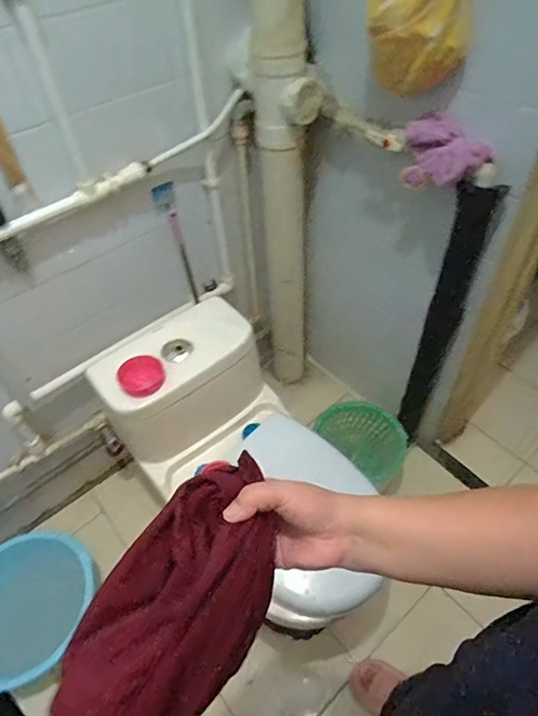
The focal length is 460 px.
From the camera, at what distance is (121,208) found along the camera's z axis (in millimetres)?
1135

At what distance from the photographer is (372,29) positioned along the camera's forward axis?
2.624 feet

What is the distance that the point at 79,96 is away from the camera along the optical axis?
1.081 metres

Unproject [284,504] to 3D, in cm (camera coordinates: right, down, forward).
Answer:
(1.3, 11.7, 37.2)

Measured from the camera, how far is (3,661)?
1114mm

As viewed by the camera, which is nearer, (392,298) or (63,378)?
(63,378)

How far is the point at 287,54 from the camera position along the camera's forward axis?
3.031 ft

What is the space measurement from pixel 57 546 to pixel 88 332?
61.2 cm

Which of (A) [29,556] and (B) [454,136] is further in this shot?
(A) [29,556]

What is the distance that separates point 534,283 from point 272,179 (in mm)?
816

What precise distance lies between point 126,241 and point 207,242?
8.47 inches

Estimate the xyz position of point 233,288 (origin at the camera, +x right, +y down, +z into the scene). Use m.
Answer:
(-0.107, -0.210, 1.410)

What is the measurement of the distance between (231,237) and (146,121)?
1.141ft

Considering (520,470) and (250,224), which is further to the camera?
(520,470)

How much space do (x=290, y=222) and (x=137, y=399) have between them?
26.64 inches

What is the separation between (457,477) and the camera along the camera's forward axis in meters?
1.464

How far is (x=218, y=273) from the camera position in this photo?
53.48 inches

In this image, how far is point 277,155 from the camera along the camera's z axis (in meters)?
1.107

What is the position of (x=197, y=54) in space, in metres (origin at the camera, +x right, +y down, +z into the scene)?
(-0.141, -0.599, 0.917)

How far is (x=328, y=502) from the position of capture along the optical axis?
0.380 meters

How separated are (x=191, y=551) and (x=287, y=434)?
2.257 ft

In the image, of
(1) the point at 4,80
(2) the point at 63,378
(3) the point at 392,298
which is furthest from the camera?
(3) the point at 392,298

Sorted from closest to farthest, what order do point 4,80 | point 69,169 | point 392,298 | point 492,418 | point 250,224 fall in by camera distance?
point 4,80
point 69,169
point 250,224
point 392,298
point 492,418
